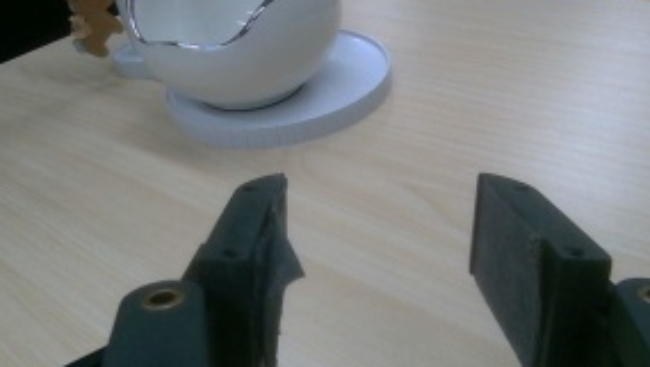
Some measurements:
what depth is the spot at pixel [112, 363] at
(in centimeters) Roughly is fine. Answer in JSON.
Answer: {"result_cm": 6}
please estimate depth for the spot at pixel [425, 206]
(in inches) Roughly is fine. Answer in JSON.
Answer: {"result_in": 10}
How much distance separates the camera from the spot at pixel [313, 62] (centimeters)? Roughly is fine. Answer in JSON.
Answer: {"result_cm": 31}
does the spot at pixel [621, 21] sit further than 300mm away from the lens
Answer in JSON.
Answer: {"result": true}
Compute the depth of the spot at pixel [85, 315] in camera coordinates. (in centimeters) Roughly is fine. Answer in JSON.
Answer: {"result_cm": 22}
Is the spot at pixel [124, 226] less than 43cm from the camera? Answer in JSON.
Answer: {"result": true}
